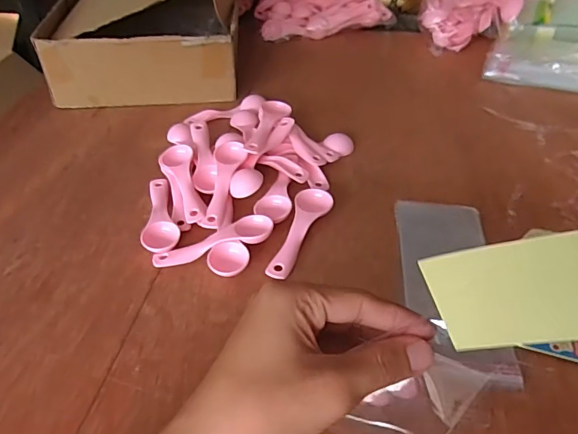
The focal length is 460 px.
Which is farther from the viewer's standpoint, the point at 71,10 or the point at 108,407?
the point at 71,10

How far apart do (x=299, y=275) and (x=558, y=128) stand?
1.287ft

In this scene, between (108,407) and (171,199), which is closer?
(108,407)

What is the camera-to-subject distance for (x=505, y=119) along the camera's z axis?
0.611 meters

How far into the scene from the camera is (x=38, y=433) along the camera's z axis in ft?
0.987

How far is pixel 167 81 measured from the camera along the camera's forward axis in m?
0.614

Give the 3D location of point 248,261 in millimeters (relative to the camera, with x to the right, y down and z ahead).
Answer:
(-37, 40, 407)

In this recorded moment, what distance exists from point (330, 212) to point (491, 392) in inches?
8.14

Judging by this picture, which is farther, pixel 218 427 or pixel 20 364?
pixel 20 364

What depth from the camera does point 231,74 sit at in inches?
24.51

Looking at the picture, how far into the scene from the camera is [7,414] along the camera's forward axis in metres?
0.308

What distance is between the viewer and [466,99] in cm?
64.7

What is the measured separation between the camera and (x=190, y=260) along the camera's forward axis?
41.8cm

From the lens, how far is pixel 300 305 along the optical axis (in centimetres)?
23.4

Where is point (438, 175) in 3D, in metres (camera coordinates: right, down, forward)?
(0.160, -0.046, 0.522)

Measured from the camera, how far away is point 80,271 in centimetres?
41.2

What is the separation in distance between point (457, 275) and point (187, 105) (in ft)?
1.715

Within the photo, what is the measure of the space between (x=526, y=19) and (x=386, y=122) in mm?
311

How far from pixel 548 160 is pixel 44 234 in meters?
0.550

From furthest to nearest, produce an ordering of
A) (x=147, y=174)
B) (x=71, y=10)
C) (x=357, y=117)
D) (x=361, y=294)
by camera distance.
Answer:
(x=71, y=10), (x=357, y=117), (x=147, y=174), (x=361, y=294)

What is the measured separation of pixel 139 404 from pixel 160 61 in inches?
17.36

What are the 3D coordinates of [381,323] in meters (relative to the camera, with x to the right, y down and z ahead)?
(0.047, 0.055, 0.246)

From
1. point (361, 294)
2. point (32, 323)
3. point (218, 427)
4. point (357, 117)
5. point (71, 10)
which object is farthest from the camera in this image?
point (71, 10)
